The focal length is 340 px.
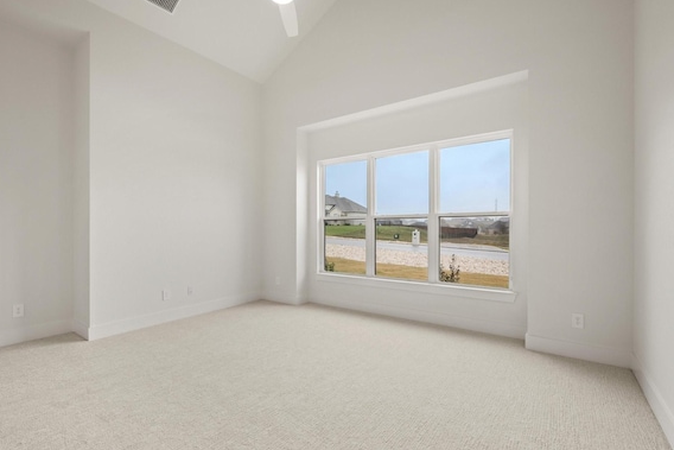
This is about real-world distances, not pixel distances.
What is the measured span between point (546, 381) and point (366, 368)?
1.28m

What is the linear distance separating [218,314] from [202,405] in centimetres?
230

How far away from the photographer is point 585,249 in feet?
9.32

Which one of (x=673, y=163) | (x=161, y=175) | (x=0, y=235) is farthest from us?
(x=161, y=175)

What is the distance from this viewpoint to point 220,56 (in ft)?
14.6

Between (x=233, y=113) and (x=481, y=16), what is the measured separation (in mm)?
3221

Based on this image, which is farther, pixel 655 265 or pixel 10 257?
pixel 10 257

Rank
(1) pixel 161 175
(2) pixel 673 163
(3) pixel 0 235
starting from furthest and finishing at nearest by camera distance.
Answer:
(1) pixel 161 175, (3) pixel 0 235, (2) pixel 673 163

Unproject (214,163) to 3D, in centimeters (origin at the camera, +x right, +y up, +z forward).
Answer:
(-164, 82, 452)

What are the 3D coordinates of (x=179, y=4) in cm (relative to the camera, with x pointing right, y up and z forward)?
(-170, 237, 368)

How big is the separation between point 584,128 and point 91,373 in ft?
14.3

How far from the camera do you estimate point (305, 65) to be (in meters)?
4.70

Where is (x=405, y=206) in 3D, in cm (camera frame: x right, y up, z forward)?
(86, 24, 432)

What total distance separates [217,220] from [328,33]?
286cm

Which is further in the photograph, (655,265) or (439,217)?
(439,217)

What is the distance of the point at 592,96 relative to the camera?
9.23ft

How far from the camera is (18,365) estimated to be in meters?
2.68

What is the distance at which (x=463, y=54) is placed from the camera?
3.46 m

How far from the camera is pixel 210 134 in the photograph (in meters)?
4.48

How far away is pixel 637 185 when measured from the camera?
8.41ft

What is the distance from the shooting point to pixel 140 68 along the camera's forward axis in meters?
3.76

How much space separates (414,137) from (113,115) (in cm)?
330

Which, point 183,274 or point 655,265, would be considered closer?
point 655,265
